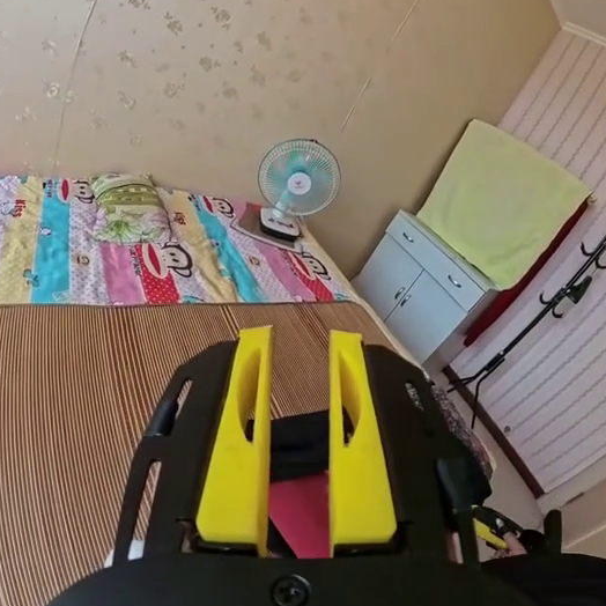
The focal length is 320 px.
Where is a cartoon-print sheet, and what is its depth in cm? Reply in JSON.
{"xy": [41, 259], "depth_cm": 62.0}
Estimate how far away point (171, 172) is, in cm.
112.4
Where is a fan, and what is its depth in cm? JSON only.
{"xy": [298, 175], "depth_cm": 114.5}
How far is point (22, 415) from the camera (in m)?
0.375
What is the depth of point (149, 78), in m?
0.821
